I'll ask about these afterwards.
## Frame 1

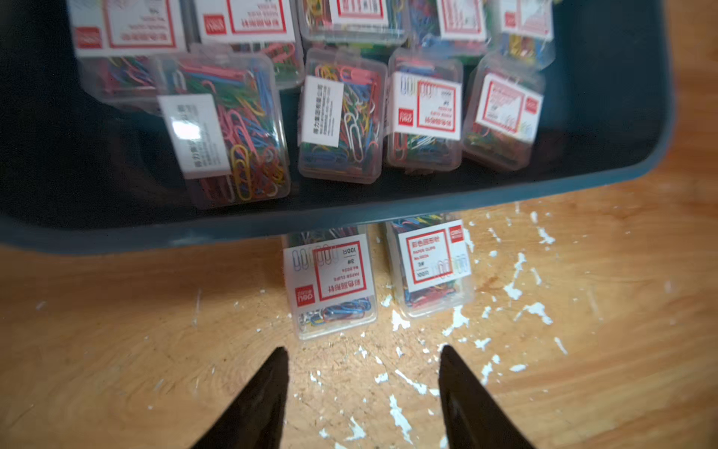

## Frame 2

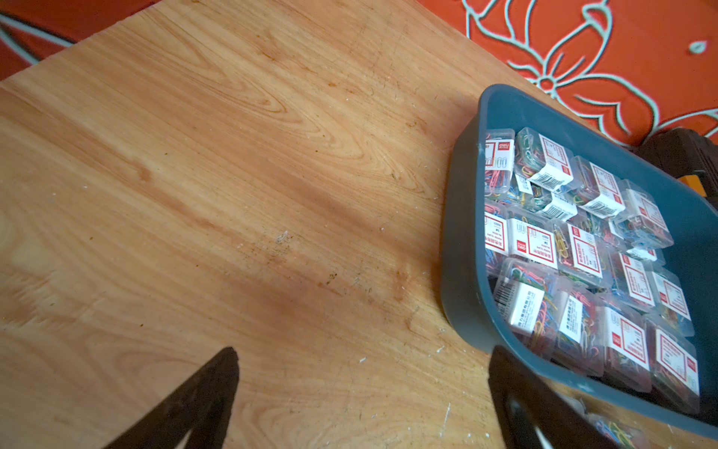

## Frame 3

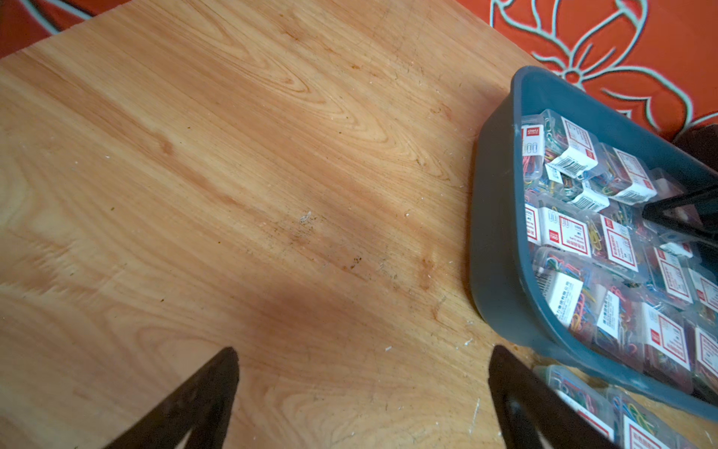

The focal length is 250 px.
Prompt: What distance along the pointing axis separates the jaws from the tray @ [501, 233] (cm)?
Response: 9.2

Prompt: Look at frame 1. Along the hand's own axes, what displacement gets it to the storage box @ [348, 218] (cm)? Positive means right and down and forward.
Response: [-0.6, -4.1, 3.0]

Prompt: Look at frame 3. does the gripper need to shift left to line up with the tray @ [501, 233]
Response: Nope

